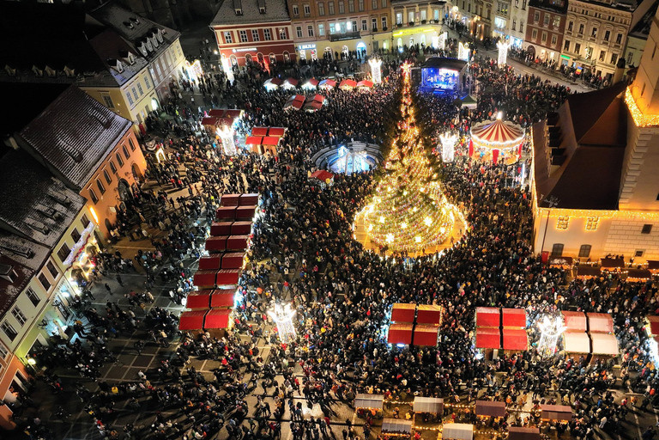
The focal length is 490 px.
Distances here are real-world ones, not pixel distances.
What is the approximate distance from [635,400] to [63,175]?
40665 millimetres

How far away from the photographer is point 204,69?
73062mm

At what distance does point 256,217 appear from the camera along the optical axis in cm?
4034

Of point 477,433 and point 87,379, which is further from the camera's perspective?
point 87,379

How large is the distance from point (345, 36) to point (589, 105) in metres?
41.0

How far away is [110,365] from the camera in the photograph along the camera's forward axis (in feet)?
101

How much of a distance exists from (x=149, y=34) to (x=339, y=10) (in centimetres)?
2521

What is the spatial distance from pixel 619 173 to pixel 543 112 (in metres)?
20.6

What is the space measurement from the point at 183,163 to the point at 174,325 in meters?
21.8

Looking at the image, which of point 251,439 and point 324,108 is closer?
point 251,439

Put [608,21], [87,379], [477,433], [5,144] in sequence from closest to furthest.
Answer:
[477,433] < [87,379] < [5,144] < [608,21]

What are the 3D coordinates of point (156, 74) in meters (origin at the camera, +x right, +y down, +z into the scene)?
(-21.61, -18.18, 60.66)

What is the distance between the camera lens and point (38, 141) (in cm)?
3750

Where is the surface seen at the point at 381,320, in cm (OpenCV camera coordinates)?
(327, 630, 3058)

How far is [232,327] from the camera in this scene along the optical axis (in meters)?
31.7

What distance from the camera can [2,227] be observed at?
32.0m

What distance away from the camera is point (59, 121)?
4059 centimetres

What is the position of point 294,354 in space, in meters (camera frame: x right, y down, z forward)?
(-2.12, 8.19, 29.59)

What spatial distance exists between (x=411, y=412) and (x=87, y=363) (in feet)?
65.7

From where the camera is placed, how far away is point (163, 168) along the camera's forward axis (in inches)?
1944

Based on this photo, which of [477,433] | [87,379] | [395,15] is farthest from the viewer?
[395,15]

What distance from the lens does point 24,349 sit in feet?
97.6

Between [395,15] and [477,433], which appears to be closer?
[477,433]
